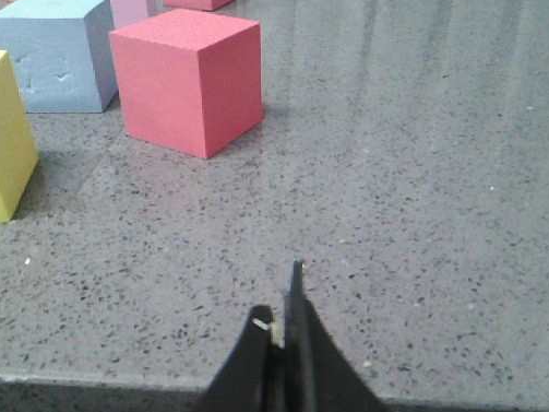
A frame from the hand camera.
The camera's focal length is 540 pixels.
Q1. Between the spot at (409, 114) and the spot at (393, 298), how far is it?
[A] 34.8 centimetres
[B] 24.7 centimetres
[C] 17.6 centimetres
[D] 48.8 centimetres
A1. [C] 17.6 centimetres

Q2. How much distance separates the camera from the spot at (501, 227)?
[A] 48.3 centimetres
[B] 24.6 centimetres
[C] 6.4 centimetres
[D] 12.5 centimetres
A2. [B] 24.6 centimetres

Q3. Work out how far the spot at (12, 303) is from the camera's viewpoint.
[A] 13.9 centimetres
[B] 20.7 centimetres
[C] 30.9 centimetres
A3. [B] 20.7 centimetres

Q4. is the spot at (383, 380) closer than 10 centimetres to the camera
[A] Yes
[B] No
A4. [B] No

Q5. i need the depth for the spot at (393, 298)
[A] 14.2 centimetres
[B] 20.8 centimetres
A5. [B] 20.8 centimetres

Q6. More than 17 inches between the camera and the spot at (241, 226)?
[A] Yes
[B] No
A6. [B] No

